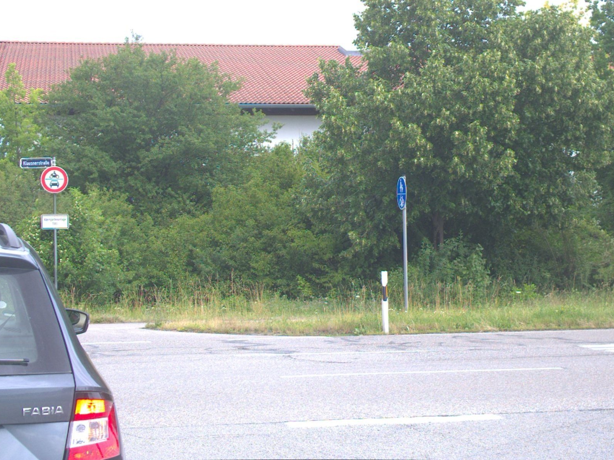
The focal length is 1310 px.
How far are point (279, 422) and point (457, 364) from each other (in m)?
5.42

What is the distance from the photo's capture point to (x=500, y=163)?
28740 millimetres

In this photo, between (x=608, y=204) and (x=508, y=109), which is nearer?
(x=508, y=109)

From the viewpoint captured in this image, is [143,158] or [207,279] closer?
[207,279]

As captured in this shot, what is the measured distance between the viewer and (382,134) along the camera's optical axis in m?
29.5

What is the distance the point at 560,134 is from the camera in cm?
2982

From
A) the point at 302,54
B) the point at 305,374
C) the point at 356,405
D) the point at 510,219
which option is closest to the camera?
the point at 356,405

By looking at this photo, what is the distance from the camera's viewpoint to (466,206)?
1164 inches

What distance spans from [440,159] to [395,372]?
1482cm

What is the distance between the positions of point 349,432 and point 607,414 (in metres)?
2.20

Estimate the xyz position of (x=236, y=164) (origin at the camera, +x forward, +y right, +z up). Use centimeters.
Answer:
(3667, -198, 182)

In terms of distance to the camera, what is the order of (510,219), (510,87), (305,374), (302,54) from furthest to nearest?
(302,54) → (510,219) → (510,87) → (305,374)

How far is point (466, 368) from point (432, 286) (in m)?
14.9

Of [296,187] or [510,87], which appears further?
[296,187]

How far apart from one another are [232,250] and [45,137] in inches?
384

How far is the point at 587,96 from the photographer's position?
29750 mm

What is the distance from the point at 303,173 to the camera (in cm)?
3586

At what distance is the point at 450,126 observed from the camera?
94.2 ft

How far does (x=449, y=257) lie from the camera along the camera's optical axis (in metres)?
29.7

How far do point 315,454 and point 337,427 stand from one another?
1121mm

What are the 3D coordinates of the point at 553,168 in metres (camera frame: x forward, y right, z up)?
(30.12, 5.64, 1.40)

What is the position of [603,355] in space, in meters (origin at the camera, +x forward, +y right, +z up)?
(16.08, 3.62, -1.53)

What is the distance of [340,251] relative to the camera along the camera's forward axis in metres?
31.1
